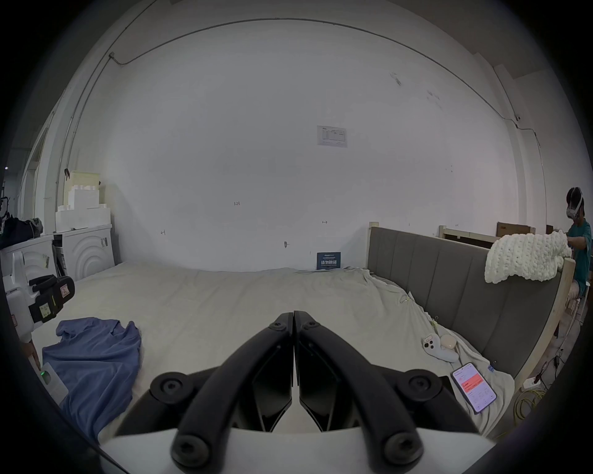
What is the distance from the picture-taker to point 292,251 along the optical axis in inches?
48.46

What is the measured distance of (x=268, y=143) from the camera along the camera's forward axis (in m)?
1.12

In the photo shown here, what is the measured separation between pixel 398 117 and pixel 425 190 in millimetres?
700

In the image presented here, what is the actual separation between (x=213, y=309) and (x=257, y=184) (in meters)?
0.84

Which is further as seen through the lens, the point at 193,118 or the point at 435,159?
the point at 435,159

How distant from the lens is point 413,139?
1183mm

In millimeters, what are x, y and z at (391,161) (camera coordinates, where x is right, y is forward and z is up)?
(764, 1200, 613)

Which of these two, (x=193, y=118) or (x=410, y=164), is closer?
(x=193, y=118)

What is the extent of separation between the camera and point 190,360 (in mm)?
350

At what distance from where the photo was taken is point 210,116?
1035 millimetres

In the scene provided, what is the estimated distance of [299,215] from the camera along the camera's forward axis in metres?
1.20

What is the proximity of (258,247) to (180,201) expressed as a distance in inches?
27.26

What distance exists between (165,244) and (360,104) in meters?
1.95

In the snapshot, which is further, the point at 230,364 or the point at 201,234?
the point at 201,234

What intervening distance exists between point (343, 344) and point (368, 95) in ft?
5.74

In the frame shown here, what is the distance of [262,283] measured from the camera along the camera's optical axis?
934 mm

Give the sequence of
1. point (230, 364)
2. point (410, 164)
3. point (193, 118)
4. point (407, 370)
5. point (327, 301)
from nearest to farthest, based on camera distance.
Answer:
point (230, 364)
point (407, 370)
point (327, 301)
point (193, 118)
point (410, 164)

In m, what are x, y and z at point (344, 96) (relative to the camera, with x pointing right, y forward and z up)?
(0.388, 1.096, 1.154)

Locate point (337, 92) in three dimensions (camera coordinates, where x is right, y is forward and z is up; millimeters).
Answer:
(326, 1087, 1179)

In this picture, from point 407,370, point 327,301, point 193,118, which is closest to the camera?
point 407,370

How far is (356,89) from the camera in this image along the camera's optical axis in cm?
109.0

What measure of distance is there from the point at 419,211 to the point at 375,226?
55.9cm

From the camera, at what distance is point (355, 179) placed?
3.936ft
